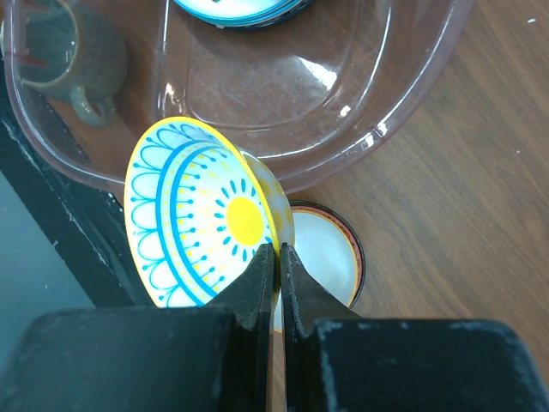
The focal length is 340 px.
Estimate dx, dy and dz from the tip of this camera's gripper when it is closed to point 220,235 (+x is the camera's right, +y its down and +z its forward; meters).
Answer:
(-0.038, -0.002, 0.066)

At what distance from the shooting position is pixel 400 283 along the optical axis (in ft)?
1.230

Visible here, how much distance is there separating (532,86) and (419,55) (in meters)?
0.203

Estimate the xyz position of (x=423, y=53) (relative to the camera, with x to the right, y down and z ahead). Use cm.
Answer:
(8.8, -9.8, 20.8)

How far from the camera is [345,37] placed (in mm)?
359

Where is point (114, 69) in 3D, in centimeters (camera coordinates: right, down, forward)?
(-18.8, -15.9, 37.6)

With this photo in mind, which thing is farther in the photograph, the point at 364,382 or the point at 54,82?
the point at 54,82

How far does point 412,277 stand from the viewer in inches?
14.64

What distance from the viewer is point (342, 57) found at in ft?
1.185

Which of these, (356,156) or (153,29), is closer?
(356,156)

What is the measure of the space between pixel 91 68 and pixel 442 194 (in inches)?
15.36

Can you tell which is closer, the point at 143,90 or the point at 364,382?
the point at 364,382

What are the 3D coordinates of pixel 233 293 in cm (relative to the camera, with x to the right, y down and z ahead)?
(-1.3, 2.2, 8.9)

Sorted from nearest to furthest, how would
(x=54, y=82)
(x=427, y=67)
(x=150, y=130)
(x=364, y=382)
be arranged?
(x=364, y=382) < (x=150, y=130) < (x=427, y=67) < (x=54, y=82)

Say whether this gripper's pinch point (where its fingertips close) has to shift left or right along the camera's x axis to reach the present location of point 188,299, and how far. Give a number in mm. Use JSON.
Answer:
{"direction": "left", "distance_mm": 56}

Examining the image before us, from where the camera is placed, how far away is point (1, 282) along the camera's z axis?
462 mm

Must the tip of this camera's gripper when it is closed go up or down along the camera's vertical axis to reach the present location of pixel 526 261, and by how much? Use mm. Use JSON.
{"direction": "down", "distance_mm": 35}

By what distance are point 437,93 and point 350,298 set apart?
0.762 ft

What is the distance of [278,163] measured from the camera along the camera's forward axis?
38.5 centimetres

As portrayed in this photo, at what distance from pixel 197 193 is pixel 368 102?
0.235 m

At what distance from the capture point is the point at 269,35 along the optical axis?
37.3 centimetres

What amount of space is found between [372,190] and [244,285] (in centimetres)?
29.9

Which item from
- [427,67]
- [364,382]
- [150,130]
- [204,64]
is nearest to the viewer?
[364,382]

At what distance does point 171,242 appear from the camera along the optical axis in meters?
0.215

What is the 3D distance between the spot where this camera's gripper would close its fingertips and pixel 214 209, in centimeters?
7.7

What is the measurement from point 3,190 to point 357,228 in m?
0.466

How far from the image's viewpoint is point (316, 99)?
37.1cm
